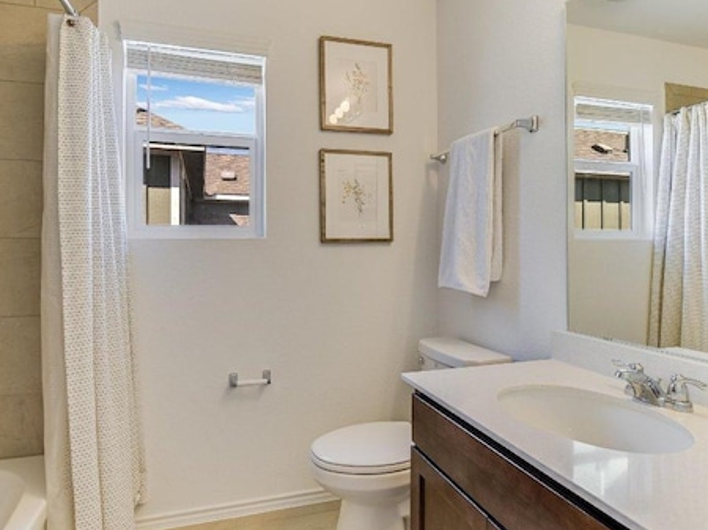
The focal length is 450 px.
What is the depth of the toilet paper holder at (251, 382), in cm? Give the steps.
Opposite edges: (227, 381), (271, 377)
Real span ≈ 19.4 cm
Span in the image = √((271 − 227)² + (381 − 377)²) = 44 px
Distance = focal length × real span / span in the image = 450 × 19.4 / 44 = 198.4 cm
